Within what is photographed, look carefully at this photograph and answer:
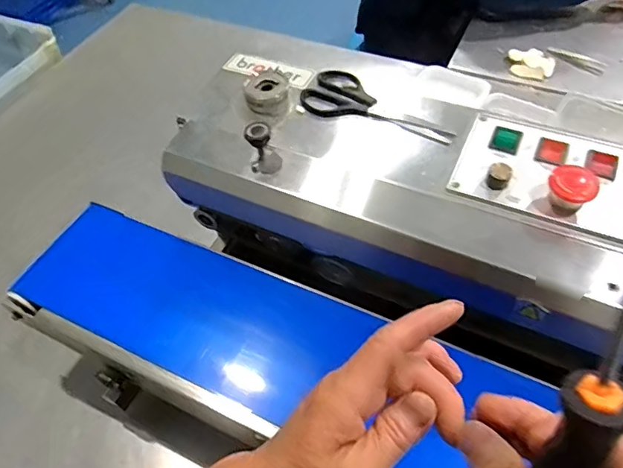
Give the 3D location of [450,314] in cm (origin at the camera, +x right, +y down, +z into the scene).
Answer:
(7.0, 4.0, 24.4)

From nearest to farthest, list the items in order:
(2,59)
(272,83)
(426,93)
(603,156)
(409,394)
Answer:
(409,394), (603,156), (272,83), (426,93), (2,59)

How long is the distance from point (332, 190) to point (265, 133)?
0.271 feet

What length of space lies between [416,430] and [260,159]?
30.9cm

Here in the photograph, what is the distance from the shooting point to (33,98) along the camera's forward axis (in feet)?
3.315

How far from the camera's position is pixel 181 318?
1.881 ft

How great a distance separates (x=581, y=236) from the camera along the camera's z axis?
0.400 m

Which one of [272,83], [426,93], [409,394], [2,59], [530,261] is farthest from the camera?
[2,59]

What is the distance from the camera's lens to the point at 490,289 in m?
0.417

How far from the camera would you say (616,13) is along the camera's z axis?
100.8cm

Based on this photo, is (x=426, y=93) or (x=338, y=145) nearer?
(x=338, y=145)

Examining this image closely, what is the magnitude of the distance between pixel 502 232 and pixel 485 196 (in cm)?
3.5

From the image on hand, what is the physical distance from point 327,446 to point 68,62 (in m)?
1.095

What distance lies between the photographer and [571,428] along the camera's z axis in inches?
7.50

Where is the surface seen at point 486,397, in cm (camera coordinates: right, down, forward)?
(8.9, 8.3, 24.9)

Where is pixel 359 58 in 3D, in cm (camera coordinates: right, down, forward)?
(9.9, -35.8, 99.6)

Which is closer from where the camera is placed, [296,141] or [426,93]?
[296,141]

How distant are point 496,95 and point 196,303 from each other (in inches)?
24.39

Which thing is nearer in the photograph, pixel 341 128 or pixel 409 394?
pixel 409 394

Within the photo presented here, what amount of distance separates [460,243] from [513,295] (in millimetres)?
61

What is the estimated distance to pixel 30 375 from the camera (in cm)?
64.4

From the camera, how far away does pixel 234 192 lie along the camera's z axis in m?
0.488

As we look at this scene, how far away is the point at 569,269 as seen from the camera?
38.9 cm
